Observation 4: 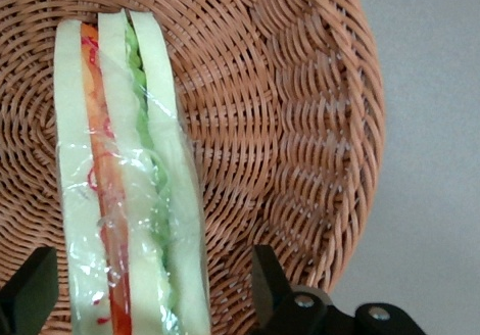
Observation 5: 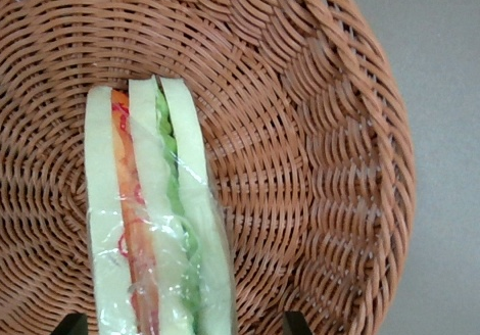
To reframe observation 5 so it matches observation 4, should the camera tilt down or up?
Down.
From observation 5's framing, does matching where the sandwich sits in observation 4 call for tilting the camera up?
No.
